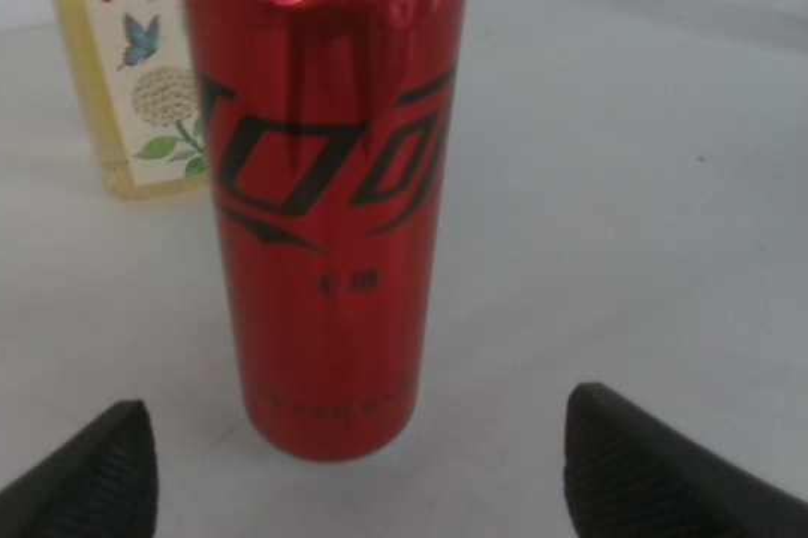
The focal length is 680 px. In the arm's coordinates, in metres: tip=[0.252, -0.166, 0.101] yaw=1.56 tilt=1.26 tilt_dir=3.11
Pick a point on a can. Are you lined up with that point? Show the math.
Can: at (322, 224)
Going straight down, the gripper lands: below the image
Offset right in the image: about -0.009 m
Offset up in the image: about 0.048 m
Image right, in the arm's axes = (cos(yaw), sin(yaw)) = (cos(1.56), sin(1.56)) = (0.011, 1.000)
Image up, in the arm's axes = (-sin(yaw), cos(yaw)) = (-1.000, 0.011)
Move = offset right * image right + offset up * image up = -0.009 * (0.011, 1.000) + 0.048 * (-1.000, 0.011) = (-0.048, -0.008) m
Target = tip + move = (0.252, -0.166) + (-0.048, -0.008) = (0.204, -0.174) m
Distance to move = sqrt((-0.048)^2 + (-0.008)^2) = 0.049 m
Lined up (within 0.02 m)? 0.049 >= 0.02, so no
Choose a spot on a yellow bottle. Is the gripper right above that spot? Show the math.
Yellow bottle: at (142, 97)
Going straight down, the gripper lands: below the image
Offset right in the image: about -0.083 m
Offset up in the image: about 0.191 m
Image right, in the arm's axes = (cos(yaw), sin(yaw)) = (cos(1.56), sin(1.56)) = (0.011, 1.000)
Image up, in the arm's axes = (-sin(yaw), cos(yaw)) = (-1.000, 0.011)
Move = offset right * image right + offset up * image up = -0.083 * (0.011, 1.000) + 0.191 * (-1.000, 0.011) = (-0.192, -0.081) m
Target = tip + move = (0.252, -0.166) + (-0.192, -0.081) = (0.060, -0.247) m
Distance to move = sqrt((-0.192)^2 + (-0.081)^2) = 0.208 m
Lined up (within 0.02 m)? 0.208 >= 0.02, so no
